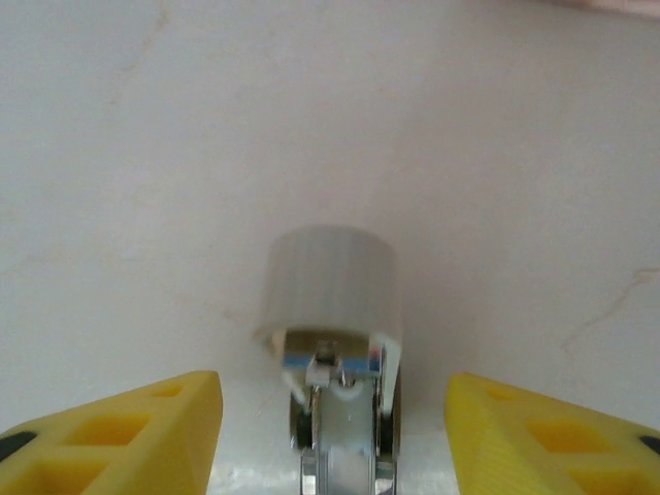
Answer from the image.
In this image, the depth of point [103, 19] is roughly 13.2 centimetres.
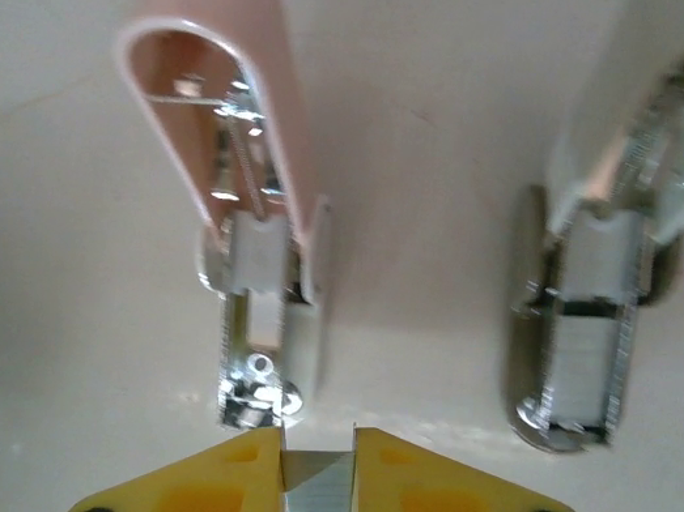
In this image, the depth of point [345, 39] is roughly 12.7 centimetres.
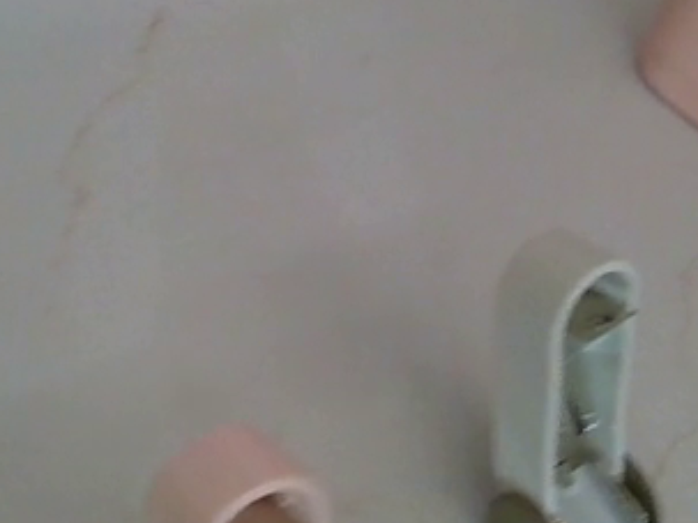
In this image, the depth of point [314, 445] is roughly 20.1 centimetres.
